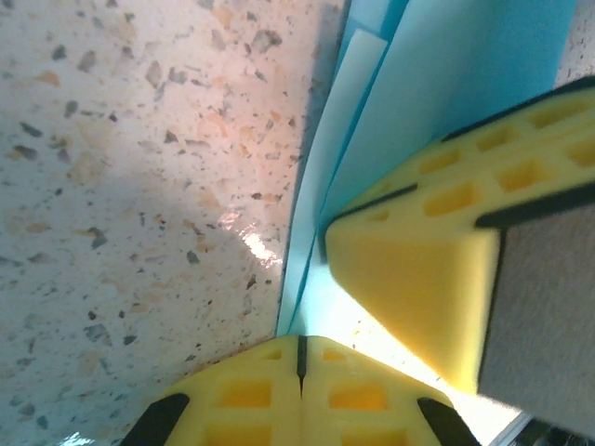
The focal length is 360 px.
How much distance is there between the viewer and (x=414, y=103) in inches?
3.53

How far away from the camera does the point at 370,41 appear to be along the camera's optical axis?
7.6cm

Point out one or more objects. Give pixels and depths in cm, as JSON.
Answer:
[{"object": "paper", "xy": [465, 84], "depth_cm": 9.8}]

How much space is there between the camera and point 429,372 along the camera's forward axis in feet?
0.470

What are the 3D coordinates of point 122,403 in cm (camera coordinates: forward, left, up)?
(7.1, 3.5, -3.6)

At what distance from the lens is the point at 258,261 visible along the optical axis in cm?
7.9

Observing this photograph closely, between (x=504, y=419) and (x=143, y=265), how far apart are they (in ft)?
0.823

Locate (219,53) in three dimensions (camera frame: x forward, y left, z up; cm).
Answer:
(6.1, 1.3, 2.8)

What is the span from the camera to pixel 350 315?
0.338 feet

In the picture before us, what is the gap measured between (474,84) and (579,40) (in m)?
0.064

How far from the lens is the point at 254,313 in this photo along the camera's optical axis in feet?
0.271

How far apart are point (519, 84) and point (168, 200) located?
0.112m

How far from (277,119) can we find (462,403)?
0.568 feet

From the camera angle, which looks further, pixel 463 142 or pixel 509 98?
pixel 509 98

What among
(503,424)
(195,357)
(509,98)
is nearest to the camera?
(195,357)

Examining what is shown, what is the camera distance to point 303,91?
7.2cm

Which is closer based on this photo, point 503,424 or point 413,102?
point 413,102

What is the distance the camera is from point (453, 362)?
0.064 meters
